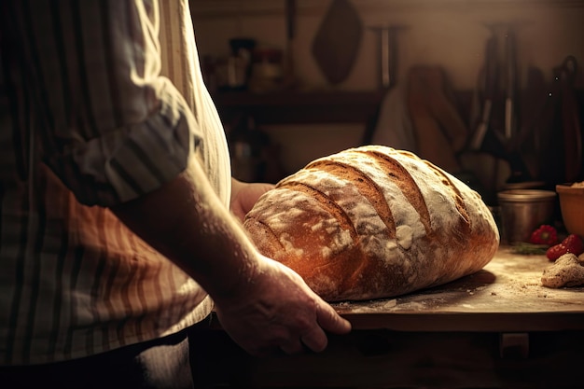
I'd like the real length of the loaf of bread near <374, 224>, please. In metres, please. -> Somewhere around 0.330 m.
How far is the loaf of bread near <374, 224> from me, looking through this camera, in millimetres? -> It's 1252 mm away.
